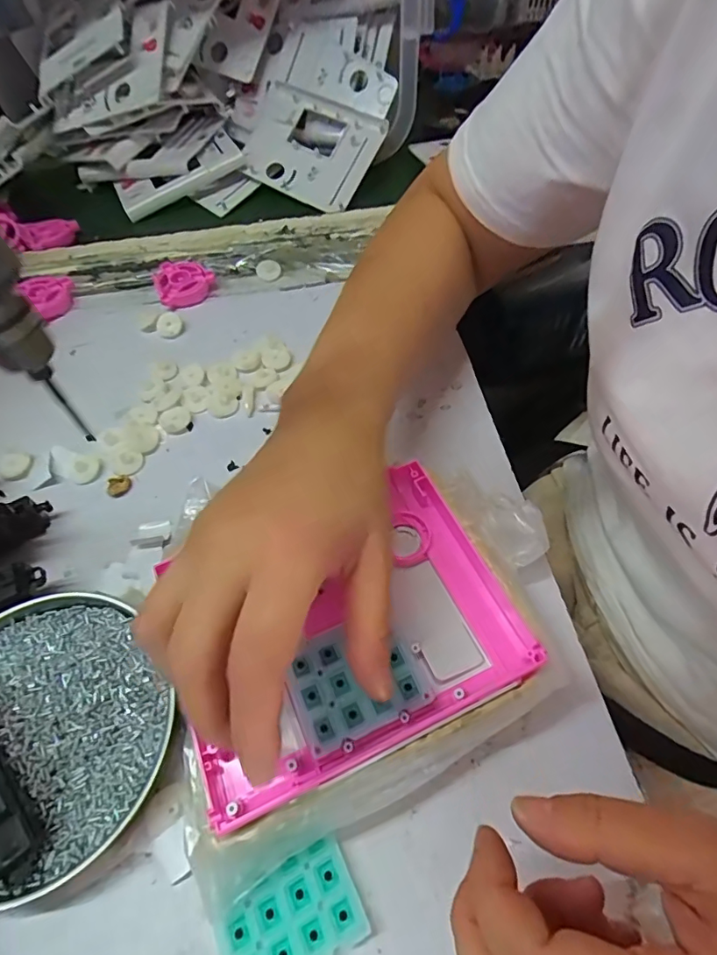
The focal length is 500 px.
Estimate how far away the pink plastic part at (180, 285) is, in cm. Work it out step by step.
Endpoints: (153, 285), (215, 285)
Actual size ≈ 5.9 cm
Size in pixels = 215 - 153 = 62 px
Distance = focal length · actual size / size in pixels = 500 · 5.9 / 62 = 47.6 cm
